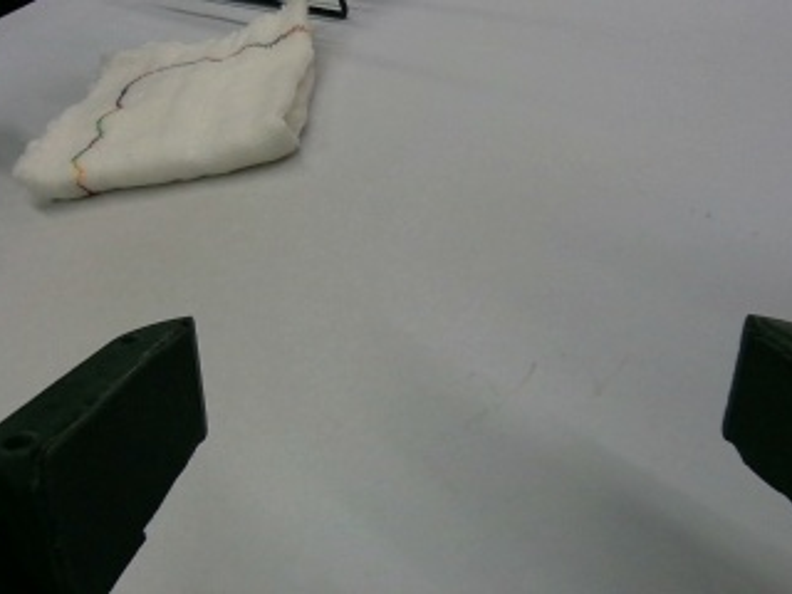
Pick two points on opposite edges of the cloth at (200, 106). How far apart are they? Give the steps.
Actual size ≈ 15.9 cm
Edges: (15, 164), (315, 70)
Size in pixels = √((315 - 15)² + (164 - 70)²) = 314 px
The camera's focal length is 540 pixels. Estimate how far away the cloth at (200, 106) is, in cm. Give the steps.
Depth = focal length · actual size / size in pixels = 540 · 15.9 / 314 = 27.3 cm
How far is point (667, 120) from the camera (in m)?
0.209
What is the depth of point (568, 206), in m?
0.189
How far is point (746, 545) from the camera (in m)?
0.114
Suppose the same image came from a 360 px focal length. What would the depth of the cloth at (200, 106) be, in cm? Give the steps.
Depth = focal length · actual size / size in pixels = 360 · 15.9 / 314 = 18.2 cm
